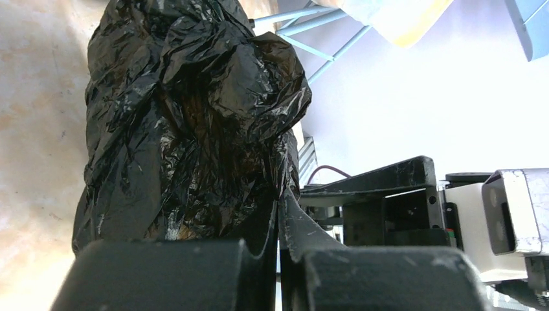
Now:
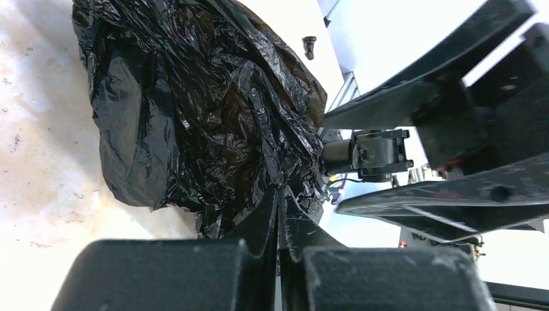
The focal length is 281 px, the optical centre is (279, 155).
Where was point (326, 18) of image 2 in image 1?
hidden
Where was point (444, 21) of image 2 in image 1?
[384, 111]
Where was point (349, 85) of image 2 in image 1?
[308, 147]
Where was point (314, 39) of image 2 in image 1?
hidden
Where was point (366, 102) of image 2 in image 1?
moved
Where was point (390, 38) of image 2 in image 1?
[344, 116]
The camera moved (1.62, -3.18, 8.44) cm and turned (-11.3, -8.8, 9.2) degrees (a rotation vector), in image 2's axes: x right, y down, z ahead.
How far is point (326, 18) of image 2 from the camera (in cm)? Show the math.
Match in image 1: hidden, so can't triangulate
Estimated depth ≈ 63.3 cm
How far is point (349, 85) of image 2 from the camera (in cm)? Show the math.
Match in image 1: (308, 147)
Lens distortion: small
Corrected for the turn = (308, 147) rotated by (11.3, 8.8, -9.2) degrees = (348, 81)
Disparity in y = 81 - 85 = -4 px, too small to triangulate
Estimated depth ≈ 71.4 cm
